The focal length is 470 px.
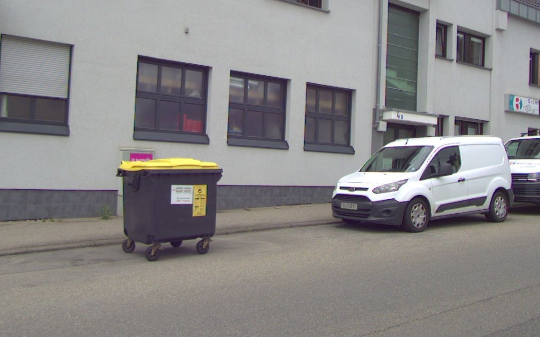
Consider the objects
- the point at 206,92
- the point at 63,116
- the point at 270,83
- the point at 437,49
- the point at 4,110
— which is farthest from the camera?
the point at 437,49

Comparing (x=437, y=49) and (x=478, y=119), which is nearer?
(x=437, y=49)

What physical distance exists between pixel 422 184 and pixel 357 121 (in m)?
5.04

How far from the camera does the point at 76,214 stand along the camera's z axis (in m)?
9.32

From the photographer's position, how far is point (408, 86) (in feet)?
52.3

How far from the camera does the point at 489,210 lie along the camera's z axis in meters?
10.5

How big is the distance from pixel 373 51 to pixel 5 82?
10101 millimetres

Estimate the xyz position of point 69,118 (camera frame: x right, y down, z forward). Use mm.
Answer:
(-4096, -979, 9131)

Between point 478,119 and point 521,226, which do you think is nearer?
point 521,226

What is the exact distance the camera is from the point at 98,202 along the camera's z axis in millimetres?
9613

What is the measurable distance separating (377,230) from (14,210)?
687cm

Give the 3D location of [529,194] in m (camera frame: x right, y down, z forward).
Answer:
(6.20, 0.58, 12.02)

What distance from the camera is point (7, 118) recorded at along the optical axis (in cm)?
851

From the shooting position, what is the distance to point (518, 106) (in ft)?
61.3

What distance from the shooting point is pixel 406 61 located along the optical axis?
15967 millimetres

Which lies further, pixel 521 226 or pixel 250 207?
pixel 250 207

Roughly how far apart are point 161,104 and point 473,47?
1286 centimetres

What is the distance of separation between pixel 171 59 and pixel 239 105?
216 centimetres

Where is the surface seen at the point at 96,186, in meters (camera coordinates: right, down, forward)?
(-3.67, 0.38, 9.59)

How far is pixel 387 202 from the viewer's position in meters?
8.83

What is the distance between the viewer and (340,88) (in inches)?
545

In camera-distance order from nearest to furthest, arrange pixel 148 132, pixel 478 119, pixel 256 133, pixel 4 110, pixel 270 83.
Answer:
pixel 4 110
pixel 148 132
pixel 256 133
pixel 270 83
pixel 478 119

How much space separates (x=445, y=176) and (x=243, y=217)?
4.06 metres
